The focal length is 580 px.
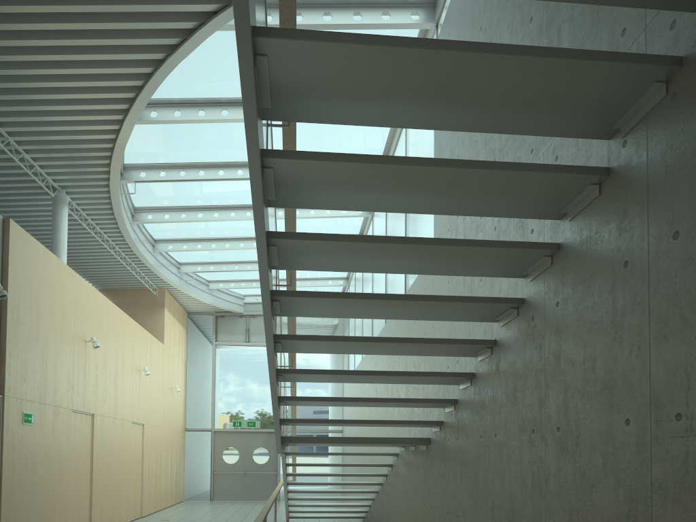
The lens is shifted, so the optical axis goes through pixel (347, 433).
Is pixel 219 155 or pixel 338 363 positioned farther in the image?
pixel 338 363

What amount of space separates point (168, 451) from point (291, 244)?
1295 cm

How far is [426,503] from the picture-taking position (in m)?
6.05

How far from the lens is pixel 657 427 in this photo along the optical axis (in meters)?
2.17

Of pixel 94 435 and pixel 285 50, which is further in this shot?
pixel 94 435

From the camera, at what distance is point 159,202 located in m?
10.4

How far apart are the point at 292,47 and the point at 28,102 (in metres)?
6.04

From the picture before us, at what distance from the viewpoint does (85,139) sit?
7.30 m

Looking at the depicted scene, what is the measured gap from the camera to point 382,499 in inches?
362

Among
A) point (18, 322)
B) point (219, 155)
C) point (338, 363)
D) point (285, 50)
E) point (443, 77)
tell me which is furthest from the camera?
point (338, 363)

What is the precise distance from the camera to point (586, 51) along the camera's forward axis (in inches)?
79.7

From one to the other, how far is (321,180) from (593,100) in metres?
1.14

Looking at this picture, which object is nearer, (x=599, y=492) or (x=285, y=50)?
(x=285, y=50)

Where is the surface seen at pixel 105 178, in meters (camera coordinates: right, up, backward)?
(-3.51, 3.70, -8.37)

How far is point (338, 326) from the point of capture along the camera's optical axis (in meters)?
17.8

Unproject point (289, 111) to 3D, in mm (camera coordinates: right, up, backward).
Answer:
(-235, 1306, -2337)

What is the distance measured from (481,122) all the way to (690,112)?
0.77 m

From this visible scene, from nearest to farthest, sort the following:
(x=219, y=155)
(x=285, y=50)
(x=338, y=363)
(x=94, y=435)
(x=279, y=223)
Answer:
(x=285, y=50) < (x=219, y=155) < (x=94, y=435) < (x=279, y=223) < (x=338, y=363)

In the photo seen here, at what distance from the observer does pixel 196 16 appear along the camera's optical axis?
5299 millimetres

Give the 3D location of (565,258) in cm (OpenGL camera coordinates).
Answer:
(111, 89, -295)

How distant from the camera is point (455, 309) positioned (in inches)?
143

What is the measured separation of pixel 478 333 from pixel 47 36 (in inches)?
194

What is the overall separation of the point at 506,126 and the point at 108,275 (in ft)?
41.4
